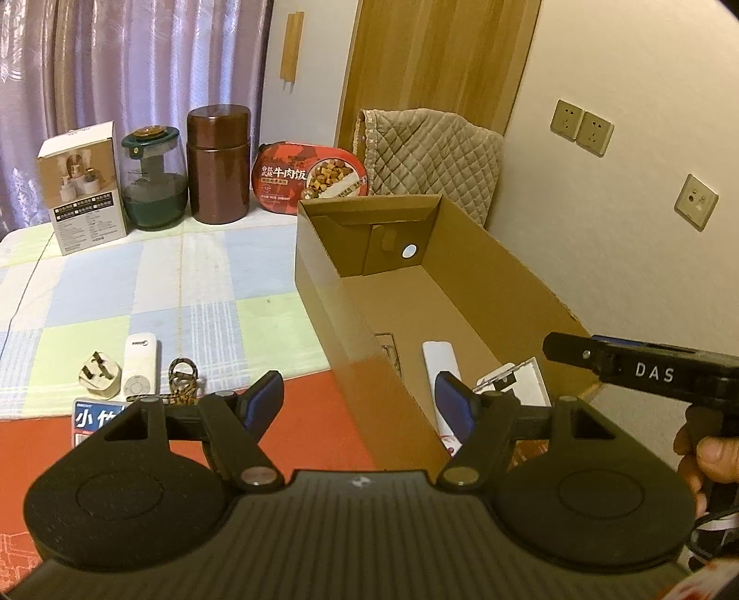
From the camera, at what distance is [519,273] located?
0.37 m

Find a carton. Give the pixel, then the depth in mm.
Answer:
(83, 189), 388 mm

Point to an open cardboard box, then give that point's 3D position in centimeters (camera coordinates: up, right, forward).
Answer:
(351,342), at (-4.1, -0.8, 29.5)

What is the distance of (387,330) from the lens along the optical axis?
1.434 ft

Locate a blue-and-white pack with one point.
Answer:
(99, 418)

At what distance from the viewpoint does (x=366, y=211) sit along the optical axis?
1.427 feet

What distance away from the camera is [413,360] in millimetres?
407

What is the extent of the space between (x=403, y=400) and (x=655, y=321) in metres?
0.71

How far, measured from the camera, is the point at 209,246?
50.9 centimetres

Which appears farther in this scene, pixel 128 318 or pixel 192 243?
pixel 192 243

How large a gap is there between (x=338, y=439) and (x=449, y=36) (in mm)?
792

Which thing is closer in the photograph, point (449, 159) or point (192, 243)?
point (192, 243)

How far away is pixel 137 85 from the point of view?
936 millimetres

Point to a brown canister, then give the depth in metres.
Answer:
(220, 164), 0.497 metres

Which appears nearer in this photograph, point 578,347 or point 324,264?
point 578,347

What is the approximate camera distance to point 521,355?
1.257ft

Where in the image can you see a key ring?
(183,376)

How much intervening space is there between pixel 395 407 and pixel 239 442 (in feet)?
0.59

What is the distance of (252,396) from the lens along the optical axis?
113mm

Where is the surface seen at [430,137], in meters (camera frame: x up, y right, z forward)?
(0.347, 0.152, 0.697)

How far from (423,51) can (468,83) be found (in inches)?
6.26

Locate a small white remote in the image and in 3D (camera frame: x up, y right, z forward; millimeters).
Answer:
(139, 365), at (-77, -240, 312)

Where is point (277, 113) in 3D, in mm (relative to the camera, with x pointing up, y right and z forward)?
(609, -282, 1025)
